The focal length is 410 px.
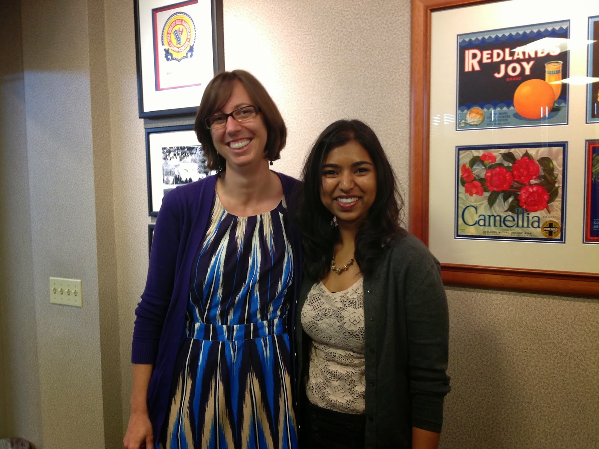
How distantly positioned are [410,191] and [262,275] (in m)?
0.50

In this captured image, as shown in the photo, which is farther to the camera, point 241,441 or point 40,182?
point 40,182

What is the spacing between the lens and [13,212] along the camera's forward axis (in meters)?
1.80

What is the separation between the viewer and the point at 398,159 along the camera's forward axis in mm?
1223

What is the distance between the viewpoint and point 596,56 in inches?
39.2

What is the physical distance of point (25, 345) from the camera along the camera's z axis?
6.10 ft

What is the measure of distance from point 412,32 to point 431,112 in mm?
228

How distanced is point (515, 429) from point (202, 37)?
156cm

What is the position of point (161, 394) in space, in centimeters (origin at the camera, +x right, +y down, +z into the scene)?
(-35, 43, 106)

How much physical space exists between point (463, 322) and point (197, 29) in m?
1.29

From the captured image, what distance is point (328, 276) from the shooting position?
1026 mm

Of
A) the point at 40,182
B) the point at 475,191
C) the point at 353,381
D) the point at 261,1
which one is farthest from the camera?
the point at 40,182

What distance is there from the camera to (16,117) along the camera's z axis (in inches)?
69.1

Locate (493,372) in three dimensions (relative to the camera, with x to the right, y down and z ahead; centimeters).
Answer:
(55, 42, 117)

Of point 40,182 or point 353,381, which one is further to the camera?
point 40,182

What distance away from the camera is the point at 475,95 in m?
1.12

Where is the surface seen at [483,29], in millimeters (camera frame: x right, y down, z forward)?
(487, -516, 1098)

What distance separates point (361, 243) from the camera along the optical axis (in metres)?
0.95

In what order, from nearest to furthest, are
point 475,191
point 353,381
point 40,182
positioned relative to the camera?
point 353,381 → point 475,191 → point 40,182

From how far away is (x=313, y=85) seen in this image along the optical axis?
131 centimetres

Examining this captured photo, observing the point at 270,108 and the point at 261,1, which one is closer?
the point at 270,108

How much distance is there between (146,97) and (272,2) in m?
0.58

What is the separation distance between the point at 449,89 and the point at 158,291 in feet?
3.14
